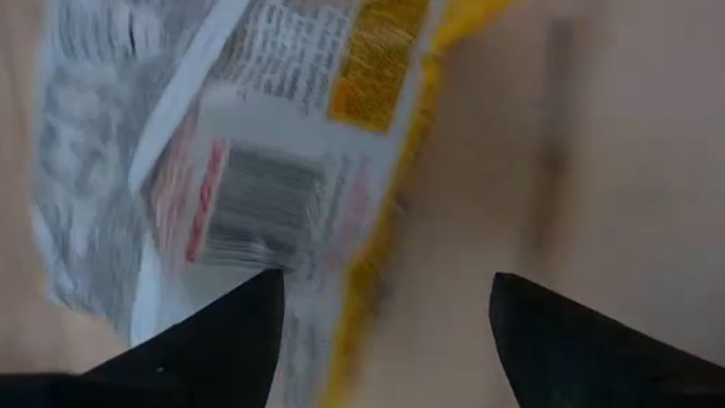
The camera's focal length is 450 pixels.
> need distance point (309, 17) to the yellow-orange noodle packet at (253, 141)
Approx. 0.028 metres.
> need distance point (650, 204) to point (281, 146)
Approx. 0.100 metres.
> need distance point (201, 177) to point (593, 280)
Approx. 0.111 metres.
